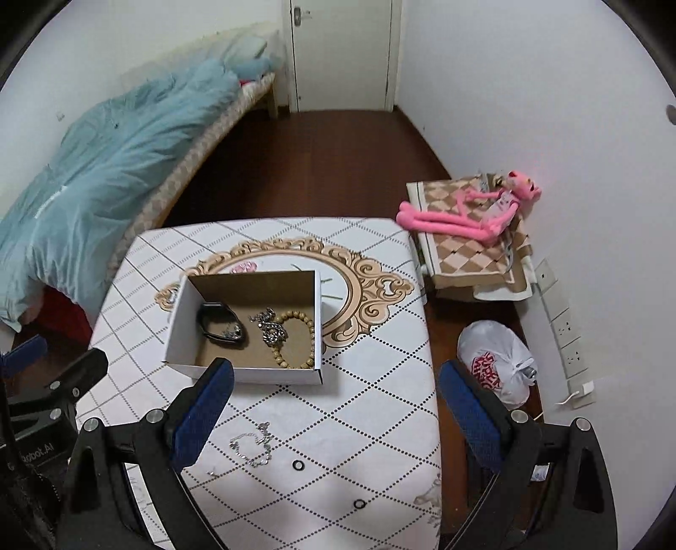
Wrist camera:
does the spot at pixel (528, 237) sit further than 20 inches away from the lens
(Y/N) Y
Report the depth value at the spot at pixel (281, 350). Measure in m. 0.319 meters
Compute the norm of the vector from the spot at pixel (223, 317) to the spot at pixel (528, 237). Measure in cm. 85.8 centimeters
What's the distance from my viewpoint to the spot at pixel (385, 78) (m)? 1.671 meters
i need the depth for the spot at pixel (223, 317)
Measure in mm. 343 millimeters
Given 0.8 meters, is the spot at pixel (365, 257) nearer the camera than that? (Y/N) Y
